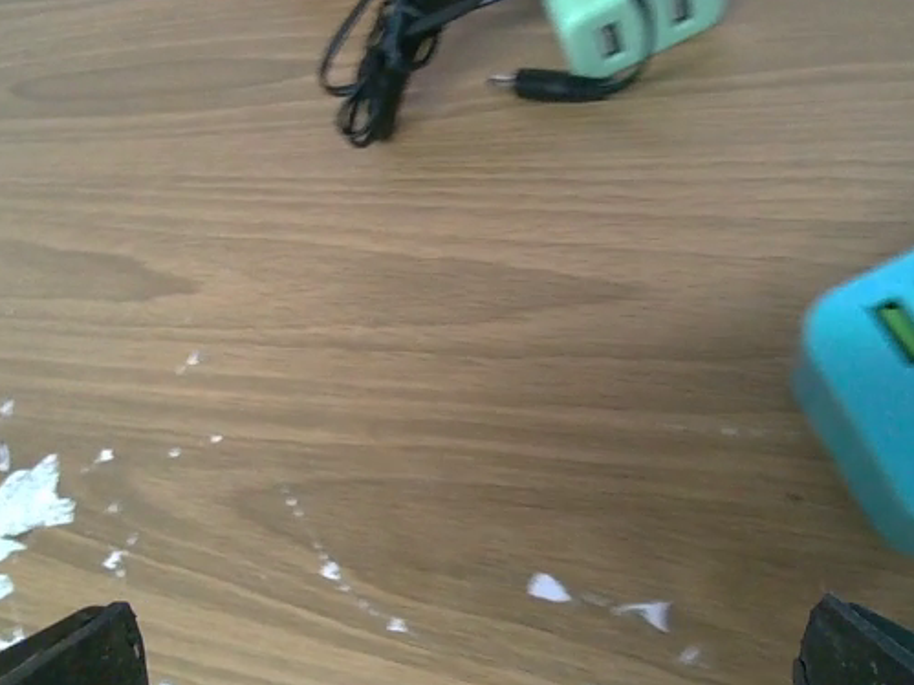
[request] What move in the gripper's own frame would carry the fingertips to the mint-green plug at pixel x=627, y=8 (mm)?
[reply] Move 37 millimeters to the right, 81 millimeters up and 122 millimeters forward.
